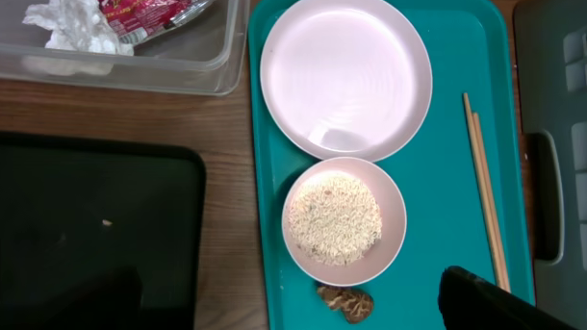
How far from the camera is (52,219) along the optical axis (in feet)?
0.963

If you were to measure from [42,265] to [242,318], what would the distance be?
19.7 cm

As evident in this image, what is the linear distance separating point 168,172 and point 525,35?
0.434 metres

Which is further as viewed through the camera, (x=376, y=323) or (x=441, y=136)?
(x=441, y=136)

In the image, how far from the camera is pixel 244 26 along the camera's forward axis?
12.94 inches

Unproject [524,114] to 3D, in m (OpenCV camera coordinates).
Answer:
(0.281, -0.062, 0.378)

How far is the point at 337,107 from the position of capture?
34.3cm

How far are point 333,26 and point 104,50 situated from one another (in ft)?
0.750

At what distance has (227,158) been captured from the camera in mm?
326

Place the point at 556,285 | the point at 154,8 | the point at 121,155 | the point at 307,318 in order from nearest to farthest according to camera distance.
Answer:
the point at 154,8 → the point at 121,155 → the point at 307,318 → the point at 556,285

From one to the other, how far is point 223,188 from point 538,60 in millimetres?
383

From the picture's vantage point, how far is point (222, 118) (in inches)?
12.88

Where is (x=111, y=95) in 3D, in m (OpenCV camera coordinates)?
(-0.182, -0.069, 0.310)

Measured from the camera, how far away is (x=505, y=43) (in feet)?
1.217

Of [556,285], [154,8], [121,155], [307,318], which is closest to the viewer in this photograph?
[154,8]

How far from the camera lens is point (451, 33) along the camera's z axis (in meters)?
0.377

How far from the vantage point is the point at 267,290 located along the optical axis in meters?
0.313

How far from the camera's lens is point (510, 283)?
366mm

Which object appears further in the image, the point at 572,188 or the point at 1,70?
the point at 572,188

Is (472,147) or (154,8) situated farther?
(472,147)

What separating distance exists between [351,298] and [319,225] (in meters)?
0.078

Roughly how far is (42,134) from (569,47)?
21.29 inches

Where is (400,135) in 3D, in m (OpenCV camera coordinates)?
(0.117, -0.033, 0.343)
